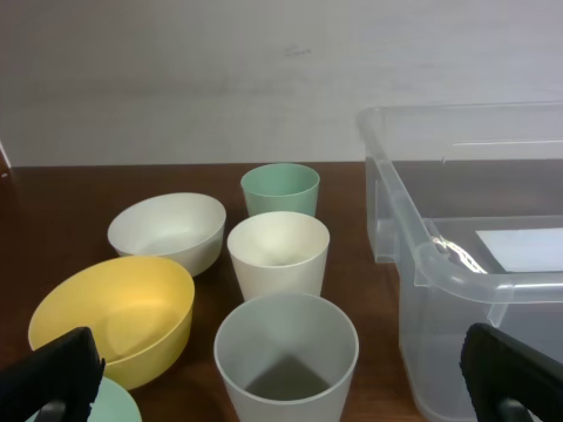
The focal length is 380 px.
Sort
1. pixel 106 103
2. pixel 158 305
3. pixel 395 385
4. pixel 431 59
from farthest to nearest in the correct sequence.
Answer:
pixel 106 103 > pixel 431 59 > pixel 158 305 > pixel 395 385

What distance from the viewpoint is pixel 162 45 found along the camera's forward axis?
566 mm

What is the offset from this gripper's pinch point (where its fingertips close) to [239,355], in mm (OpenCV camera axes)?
(-26, 55, 137)

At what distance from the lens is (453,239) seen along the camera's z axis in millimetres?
412

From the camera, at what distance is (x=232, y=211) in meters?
0.503

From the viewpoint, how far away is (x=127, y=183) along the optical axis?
59.9 centimetres

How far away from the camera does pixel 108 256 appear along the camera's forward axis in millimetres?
432

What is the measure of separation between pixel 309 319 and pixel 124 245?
0.788ft

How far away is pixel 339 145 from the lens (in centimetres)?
61.4

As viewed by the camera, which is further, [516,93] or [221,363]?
[516,93]

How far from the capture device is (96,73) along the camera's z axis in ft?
1.951

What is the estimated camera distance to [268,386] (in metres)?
0.258

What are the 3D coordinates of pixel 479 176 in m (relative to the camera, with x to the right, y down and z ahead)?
(0.218, -0.038, 0.416)

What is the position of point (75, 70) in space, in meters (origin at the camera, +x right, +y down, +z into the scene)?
(-0.323, -0.220, 0.596)

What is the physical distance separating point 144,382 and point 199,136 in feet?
1.431

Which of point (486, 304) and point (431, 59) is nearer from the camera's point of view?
point (486, 304)

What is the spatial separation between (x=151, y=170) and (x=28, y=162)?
9.61 inches

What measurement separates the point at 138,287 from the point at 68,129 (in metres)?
0.431

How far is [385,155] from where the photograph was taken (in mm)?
298

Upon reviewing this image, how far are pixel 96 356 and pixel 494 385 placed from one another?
0.094m

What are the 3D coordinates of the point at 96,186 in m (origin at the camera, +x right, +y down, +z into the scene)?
(-0.287, -0.037, 0.593)

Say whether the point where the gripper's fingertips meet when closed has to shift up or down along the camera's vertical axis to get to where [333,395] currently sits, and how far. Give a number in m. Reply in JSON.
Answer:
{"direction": "down", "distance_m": 0.056}

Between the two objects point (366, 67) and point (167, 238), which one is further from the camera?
point (366, 67)

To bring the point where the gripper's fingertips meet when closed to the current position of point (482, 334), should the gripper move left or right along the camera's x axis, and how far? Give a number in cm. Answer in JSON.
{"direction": "right", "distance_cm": 4.6}

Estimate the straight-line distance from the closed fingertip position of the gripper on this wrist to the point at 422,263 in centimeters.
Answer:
12.1

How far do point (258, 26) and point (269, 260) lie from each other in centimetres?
37.3

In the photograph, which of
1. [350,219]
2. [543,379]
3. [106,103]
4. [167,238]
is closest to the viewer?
[543,379]
